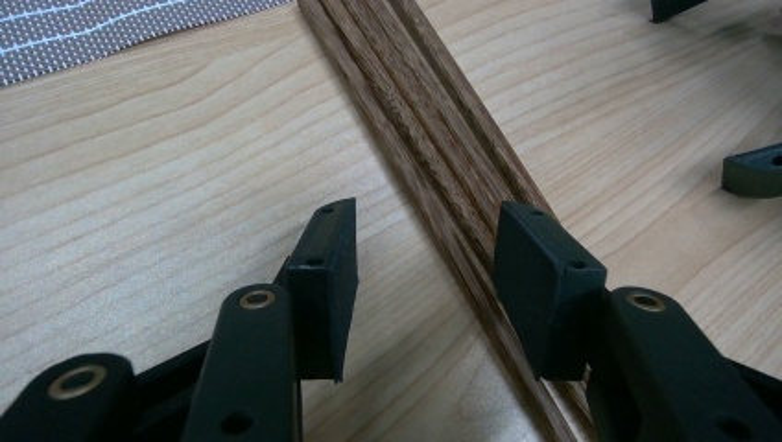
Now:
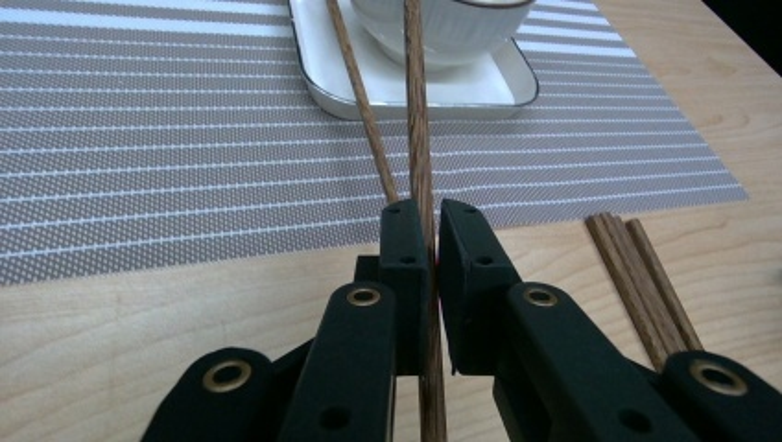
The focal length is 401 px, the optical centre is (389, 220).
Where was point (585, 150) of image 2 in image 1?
out of view
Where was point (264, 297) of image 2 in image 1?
out of view
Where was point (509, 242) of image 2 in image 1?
[178, 57]
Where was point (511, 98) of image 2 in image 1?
out of view
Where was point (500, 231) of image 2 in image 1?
[161, 45]
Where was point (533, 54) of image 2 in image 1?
out of view
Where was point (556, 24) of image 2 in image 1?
out of view
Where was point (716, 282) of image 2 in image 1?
[525, 30]
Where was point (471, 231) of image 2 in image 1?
on the gripper
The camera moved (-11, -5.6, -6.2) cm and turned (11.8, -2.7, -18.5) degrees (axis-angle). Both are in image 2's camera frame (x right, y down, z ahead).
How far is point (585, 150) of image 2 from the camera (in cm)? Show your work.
In image 1: out of view, so can't triangulate
Estimated depth ~ 26.1 cm
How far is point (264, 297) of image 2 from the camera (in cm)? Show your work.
In image 1: out of view, so can't triangulate
Estimated depth ~ 16.3 cm
